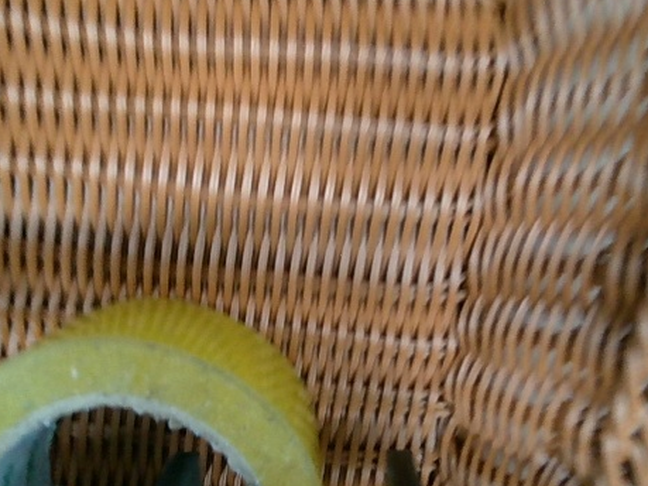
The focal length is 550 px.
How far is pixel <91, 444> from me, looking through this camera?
That's 18.0 cm.
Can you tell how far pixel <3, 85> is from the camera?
Somewhere near 16.5 cm.
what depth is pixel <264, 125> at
The depth is 16.8 cm.
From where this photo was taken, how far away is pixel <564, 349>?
It's about 14.3 cm away.
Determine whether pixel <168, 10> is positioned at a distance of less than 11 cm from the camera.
no
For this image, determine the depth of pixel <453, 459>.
About 17.6 cm from the camera.
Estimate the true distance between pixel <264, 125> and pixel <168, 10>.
Somewhere around 4.2 cm.
